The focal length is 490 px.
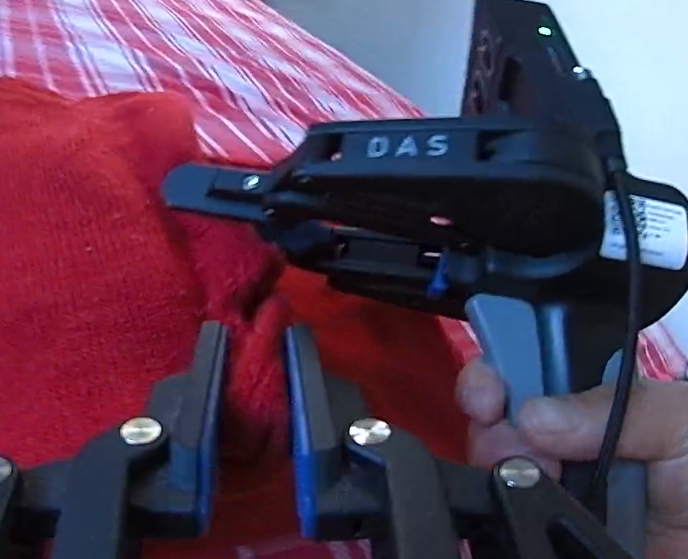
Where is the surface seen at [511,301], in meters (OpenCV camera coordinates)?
(0.053, 0.008, 0.148)

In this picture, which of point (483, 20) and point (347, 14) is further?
point (347, 14)

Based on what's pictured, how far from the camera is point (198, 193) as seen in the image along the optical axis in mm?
163

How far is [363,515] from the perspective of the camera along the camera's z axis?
7.5cm

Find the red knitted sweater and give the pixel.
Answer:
(64, 261)

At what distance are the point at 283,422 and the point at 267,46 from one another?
86.7 cm

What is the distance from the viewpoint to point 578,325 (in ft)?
0.450

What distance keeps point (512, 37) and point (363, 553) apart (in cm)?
20.6

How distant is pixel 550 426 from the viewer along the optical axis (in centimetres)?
12.7

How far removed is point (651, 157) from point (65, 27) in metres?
1.590

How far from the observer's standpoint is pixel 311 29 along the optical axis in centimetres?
202.2

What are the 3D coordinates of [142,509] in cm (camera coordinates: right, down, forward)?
(-3.0, 3.8, 6.7)

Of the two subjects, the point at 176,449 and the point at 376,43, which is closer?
the point at 176,449

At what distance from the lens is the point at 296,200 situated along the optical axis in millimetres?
143

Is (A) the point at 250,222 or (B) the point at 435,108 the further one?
(B) the point at 435,108

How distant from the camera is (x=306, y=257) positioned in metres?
0.182

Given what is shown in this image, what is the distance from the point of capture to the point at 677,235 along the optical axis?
11.7 cm

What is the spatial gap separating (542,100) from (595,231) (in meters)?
0.049
